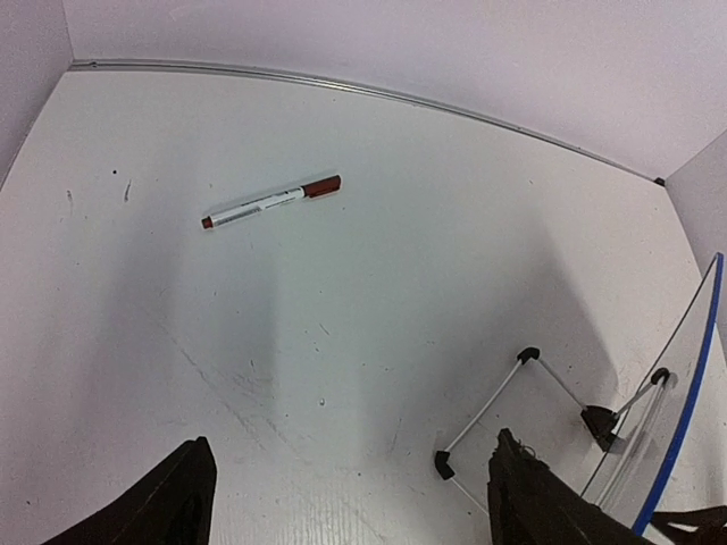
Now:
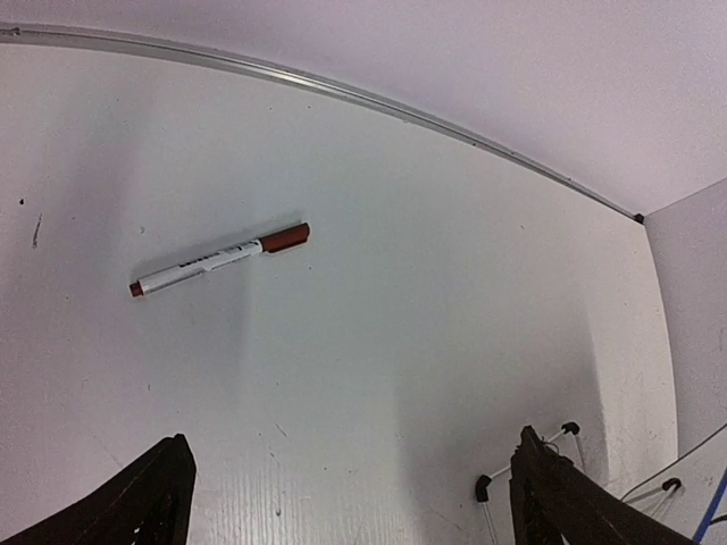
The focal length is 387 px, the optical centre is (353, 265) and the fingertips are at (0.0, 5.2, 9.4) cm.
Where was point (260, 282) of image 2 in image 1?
[302, 219]
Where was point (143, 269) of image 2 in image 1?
[212, 210]
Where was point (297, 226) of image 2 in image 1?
[331, 177]
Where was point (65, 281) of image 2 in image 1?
[151, 221]
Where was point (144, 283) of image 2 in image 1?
[214, 217]
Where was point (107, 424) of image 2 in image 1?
[179, 322]
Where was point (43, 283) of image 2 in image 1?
[133, 223]
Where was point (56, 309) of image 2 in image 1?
[144, 240]
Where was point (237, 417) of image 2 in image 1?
[287, 317]
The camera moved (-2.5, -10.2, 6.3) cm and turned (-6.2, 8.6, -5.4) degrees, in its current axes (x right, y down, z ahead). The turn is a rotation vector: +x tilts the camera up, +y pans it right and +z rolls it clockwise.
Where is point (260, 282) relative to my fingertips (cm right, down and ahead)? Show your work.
Match in image 1: (302, 219)
Lens distortion: small
Without the rotation = (302, 219) rotated by (6.2, -8.6, 5.4) degrees = (247, 166)
Disparity in y = 166 - 282 = -116 px
Pixels from centre = 166 - 265 = -99 px
Depth = (focal length × move down - pixels from centre × move ahead) / disparity = (387 × (-10.2) - (-99) × 6.3) / (-116) = (-3947.4 - (-623.7)) / (-116) = -3323.7 / (-116) = 28.7 cm
Right of the camera ≈ -7.1 cm
Down from the camera ≈ 1.3 cm
From the fingertips = (right, down, depth) - fingertips = (-7.1, 1.3, 28.7) - (0.0, 5.2, 9.4) = (-7.1, -3.9, 19.3) cm
Between the fingers? no
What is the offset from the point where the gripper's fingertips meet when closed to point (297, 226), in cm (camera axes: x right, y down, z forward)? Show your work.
Match in image 1: (331, 177)
Lens distortion: small
Without the rotation = (331, 177) rotated by (6.2, -8.6, 5.4) degrees = (281, 125)
Disparity in y = 125 - 226 = -101 px
Pixels from centre = 125 - 265 = -140 px
Depth = (focal length × move down - pixels from centre × move ahead) / disparity = (387 × (-10.2) - (-140) × 6.3) / (-101) = (-3947.4 - (-882)) / (-101) = -3065.4 / (-101) = 30.4 cm
Right of the camera = (x - centre x) × depth / focal length = (297 - 353) × 30.4 / 387 = -4.4 cm
Down from the camera = (y - centre y) × depth / focal length = (226 - 265) × 30.4 / 387 = -3.1 cm
From the fingertips = (right, down, depth) - fingertips = (-4.4, -3.1, 30.4) - (0.0, 5.2, 9.4) = (-4.4, -8.3, 21.0) cm
Between the fingers? no
